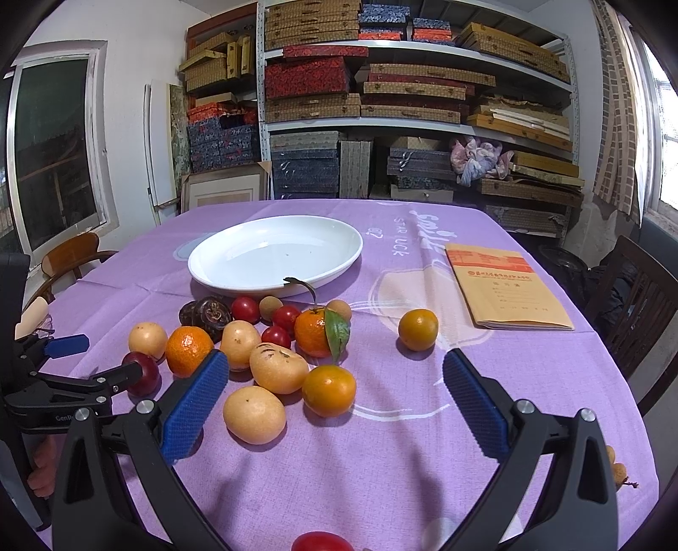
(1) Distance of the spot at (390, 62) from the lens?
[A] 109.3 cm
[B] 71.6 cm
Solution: [A] 109.3 cm
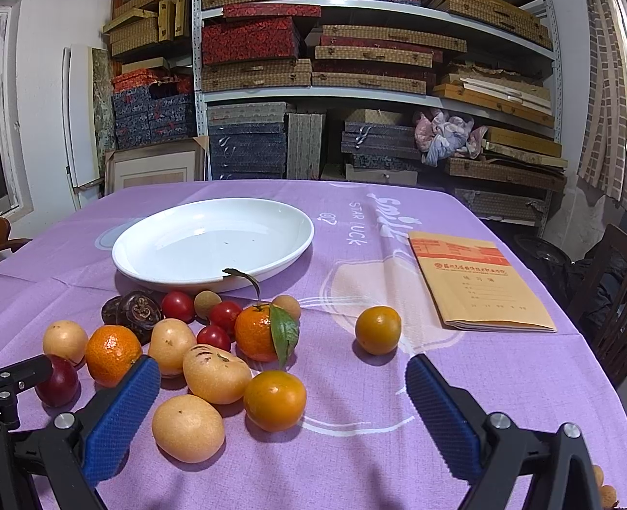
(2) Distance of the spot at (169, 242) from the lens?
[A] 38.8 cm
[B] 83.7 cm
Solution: [A] 38.8 cm
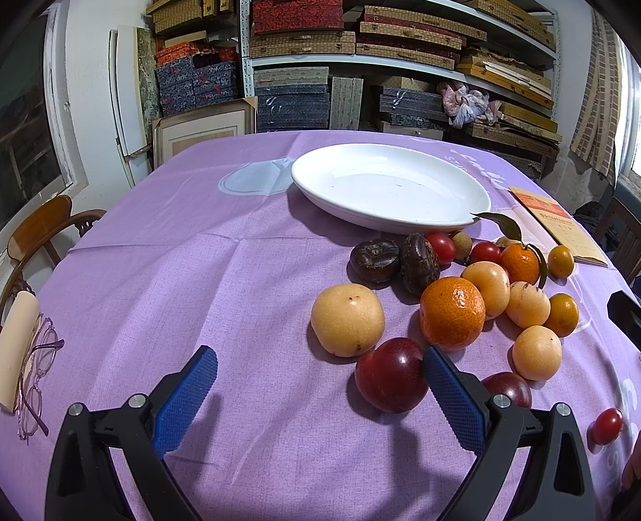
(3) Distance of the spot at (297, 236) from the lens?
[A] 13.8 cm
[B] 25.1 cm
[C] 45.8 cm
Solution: [B] 25.1 cm
